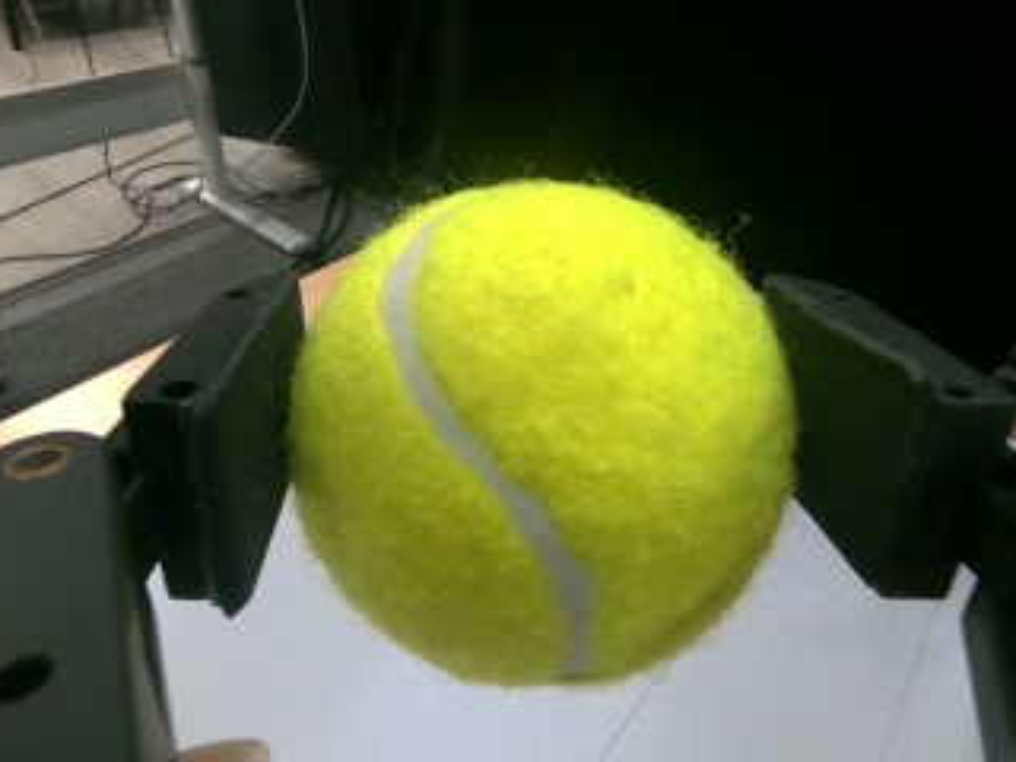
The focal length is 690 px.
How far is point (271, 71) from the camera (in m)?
1.863
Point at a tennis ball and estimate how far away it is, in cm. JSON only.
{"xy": [544, 401], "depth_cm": 7.4}
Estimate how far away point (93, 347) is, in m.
1.489
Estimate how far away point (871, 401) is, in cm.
8.2
